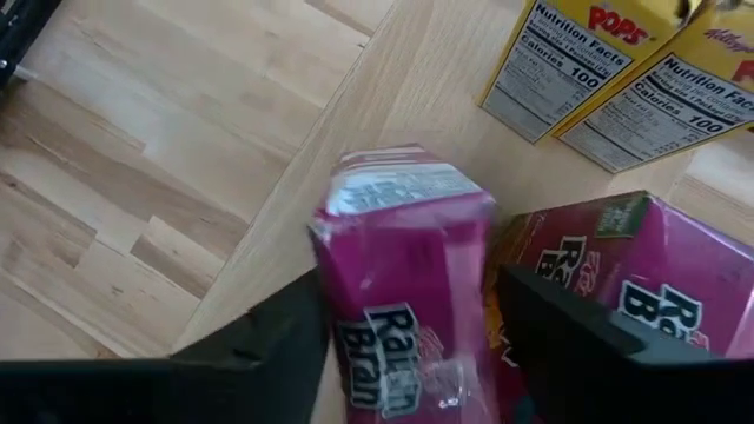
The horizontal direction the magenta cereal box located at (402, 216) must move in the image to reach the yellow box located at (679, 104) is right.
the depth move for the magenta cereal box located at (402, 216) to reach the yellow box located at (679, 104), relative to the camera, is farther
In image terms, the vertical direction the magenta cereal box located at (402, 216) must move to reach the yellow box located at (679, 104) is up.
